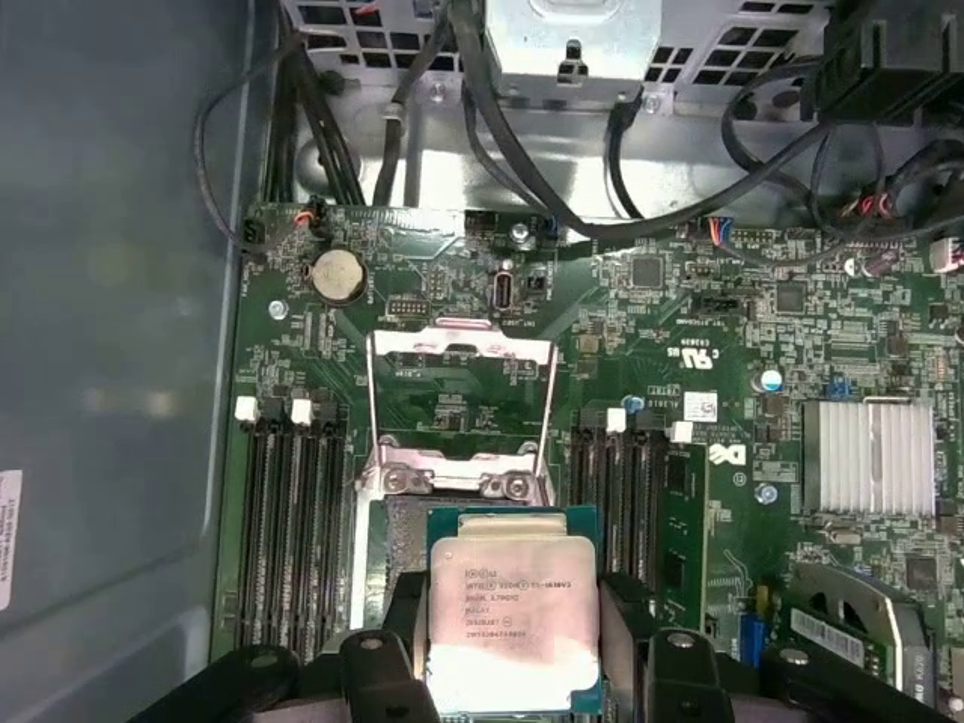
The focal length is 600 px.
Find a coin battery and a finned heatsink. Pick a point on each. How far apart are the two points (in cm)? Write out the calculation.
Coin battery: at (335, 276), depth ≈ 23.3 cm
Finned heatsink: at (875, 452), depth ≈ 22.3 cm
Gap in the image plane ≈ 21.6 cm
Depth gap = 23.3 − 22.3 = 1.0 cm
Straight-line distance = √(gap in the image plane² + depth gap²) = √(21.6² + 1.0²) = 21.6 cm
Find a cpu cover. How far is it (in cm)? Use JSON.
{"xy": [461, 345], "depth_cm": 23.3}
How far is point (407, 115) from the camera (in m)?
0.26
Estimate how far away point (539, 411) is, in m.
0.23
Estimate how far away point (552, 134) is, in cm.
25.9
